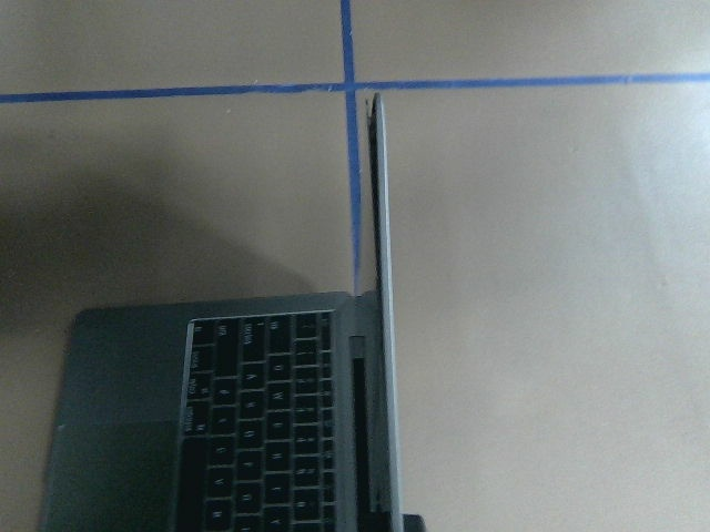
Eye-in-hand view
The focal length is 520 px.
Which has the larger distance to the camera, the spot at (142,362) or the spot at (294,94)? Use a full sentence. Between the spot at (142,362) and the spot at (294,94), the greater distance from the camera belongs to the spot at (294,94).
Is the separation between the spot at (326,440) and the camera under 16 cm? Nope
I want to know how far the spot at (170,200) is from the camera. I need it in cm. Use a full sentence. Along the camera's viewing axis, the spot at (170,200) is 42.9 cm out.
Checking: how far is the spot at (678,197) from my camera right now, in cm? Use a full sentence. Seen from the camera, the spot at (678,197) lies at a depth of 44.1 cm.
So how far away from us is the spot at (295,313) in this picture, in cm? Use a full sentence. The spot at (295,313) is at a depth of 38.9 cm.
